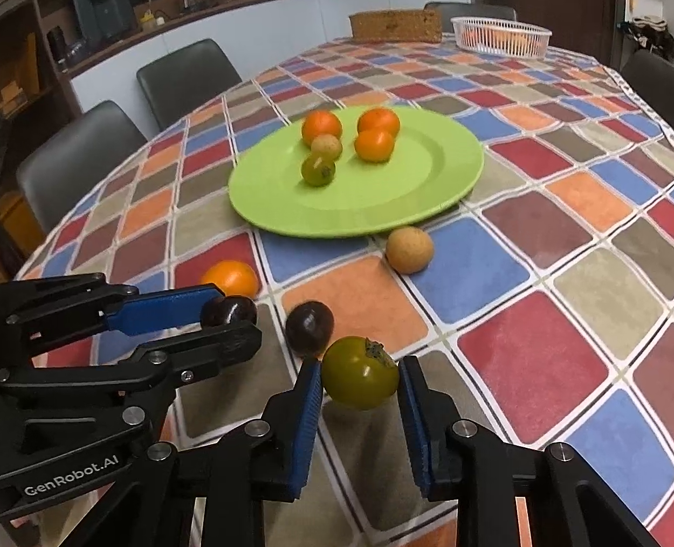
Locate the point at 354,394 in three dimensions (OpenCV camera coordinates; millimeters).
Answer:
(6, 42, 109)

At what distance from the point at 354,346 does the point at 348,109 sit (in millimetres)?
300

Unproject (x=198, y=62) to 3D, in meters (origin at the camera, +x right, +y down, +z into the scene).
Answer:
(-0.491, -0.724, 0.909)

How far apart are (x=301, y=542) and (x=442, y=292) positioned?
0.146m

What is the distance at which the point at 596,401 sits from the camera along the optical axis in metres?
0.115

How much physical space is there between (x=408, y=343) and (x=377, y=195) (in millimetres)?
121

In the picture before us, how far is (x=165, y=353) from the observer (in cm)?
9.9

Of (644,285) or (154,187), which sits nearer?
(644,285)

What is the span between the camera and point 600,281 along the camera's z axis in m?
0.158

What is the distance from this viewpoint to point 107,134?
67.3 centimetres

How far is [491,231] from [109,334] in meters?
0.281

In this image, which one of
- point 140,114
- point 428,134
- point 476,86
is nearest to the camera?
point 428,134

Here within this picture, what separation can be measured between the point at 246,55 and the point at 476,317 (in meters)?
1.474

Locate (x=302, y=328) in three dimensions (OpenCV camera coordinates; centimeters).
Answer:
(-1.6, 2.6, 15.4)

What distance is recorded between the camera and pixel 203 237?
9.94 inches

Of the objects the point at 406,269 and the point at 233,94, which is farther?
the point at 233,94

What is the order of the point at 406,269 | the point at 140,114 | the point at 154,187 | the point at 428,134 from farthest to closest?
1. the point at 140,114
2. the point at 154,187
3. the point at 428,134
4. the point at 406,269

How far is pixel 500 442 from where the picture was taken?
0.068 meters

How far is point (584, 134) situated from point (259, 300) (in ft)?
1.271

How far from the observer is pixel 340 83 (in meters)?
0.482

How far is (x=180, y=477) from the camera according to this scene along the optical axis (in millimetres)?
64

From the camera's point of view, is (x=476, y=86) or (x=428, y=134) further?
(x=476, y=86)

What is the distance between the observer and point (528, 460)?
0.065 m
